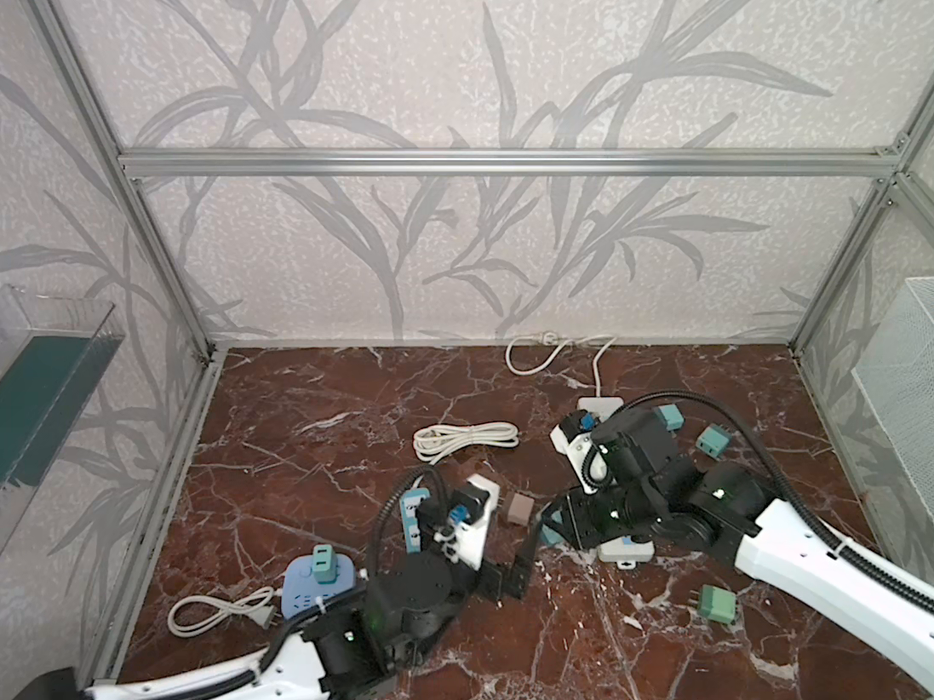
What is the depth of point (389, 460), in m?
1.08
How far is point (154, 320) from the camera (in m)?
1.13
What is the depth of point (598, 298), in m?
1.22
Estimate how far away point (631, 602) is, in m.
0.92
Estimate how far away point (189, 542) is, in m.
0.98
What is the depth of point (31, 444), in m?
0.63
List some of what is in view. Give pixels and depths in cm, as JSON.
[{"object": "white cable of long strip", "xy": [610, 339], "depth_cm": 125.6}]
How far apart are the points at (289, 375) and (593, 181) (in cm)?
65.7
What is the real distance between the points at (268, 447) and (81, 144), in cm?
53.6
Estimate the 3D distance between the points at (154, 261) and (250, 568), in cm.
55.8
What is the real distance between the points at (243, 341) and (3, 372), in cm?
54.7
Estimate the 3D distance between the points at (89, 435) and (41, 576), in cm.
21.0
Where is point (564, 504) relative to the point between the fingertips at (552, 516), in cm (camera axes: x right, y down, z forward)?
0.1, -3.2, -10.1
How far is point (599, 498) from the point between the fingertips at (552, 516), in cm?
11.9
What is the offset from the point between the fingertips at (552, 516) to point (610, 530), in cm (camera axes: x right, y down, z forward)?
5.0, -0.5, -11.0
